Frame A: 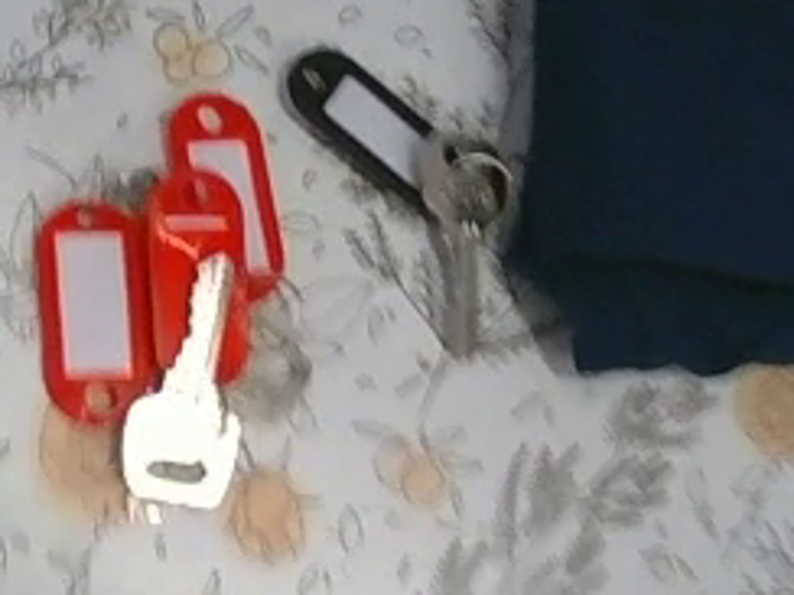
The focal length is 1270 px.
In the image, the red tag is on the left.
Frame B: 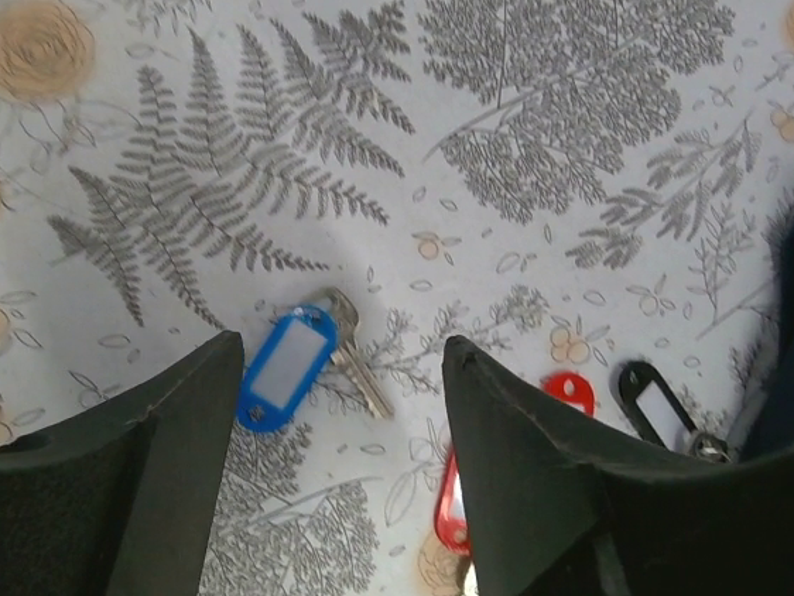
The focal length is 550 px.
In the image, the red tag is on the right.
